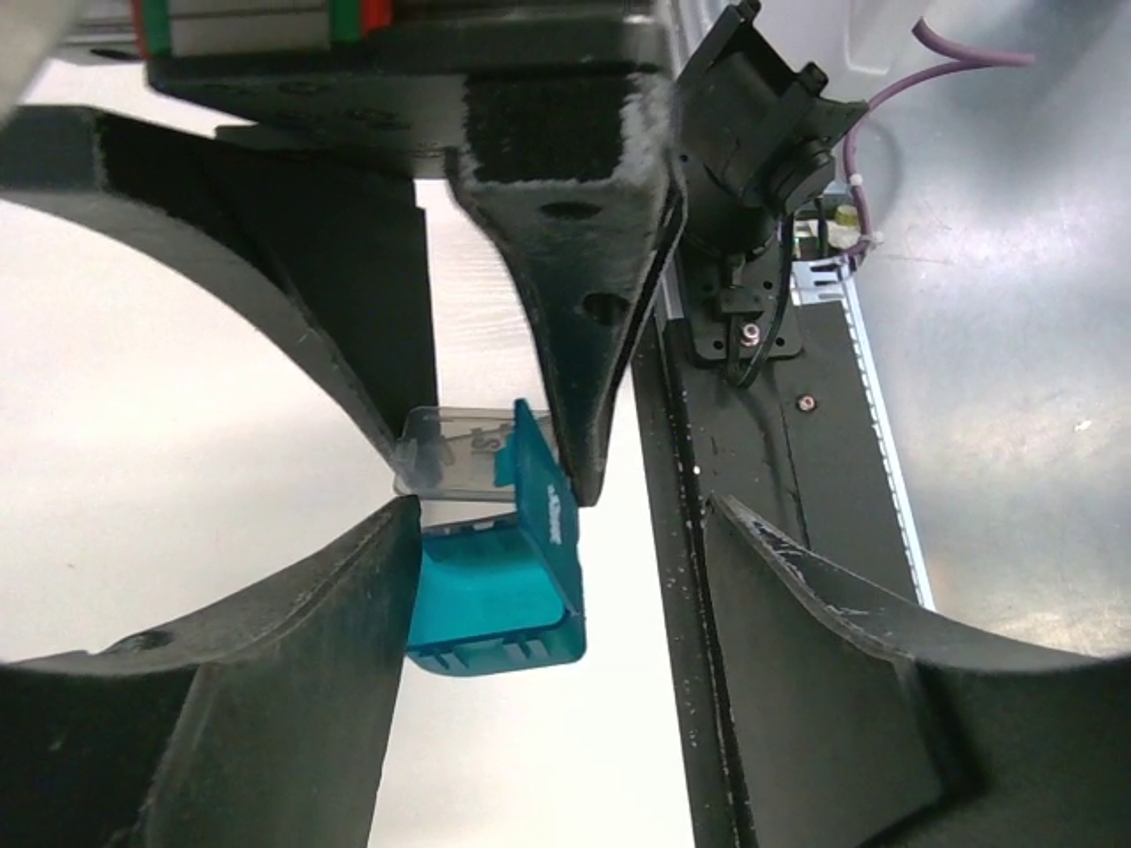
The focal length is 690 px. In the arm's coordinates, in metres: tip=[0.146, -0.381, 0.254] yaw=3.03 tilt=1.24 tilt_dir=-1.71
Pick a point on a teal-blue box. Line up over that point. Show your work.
Teal-blue box: pixel (506, 592)
Going straight down, the gripper lands at: (563, 511)
Offset right in the picture ≈ -0.012 m
Offset up in the picture ≈ -0.016 m
Picture right, in the arm's axes = (cos(yaw), sin(yaw)) = (cos(3.03), sin(3.03)) = (-0.994, 0.111)
Picture up, in the arm's axes = (-sin(yaw), cos(yaw)) = (-0.111, -0.994)
Move = offset right · picture right + offset up · picture up = -0.012 · (-0.994, 0.111) + (-0.016) · (-0.111, -0.994) = (0.014, 0.015) m
Target = tip + move = (0.146, -0.381) + (0.014, 0.015) = (0.160, -0.366) m
Distance to move = √(0.014² + 0.015²) = 0.021 m
Lined up already (within 0.02 m)? 0.021 ≥ 0.02, so no
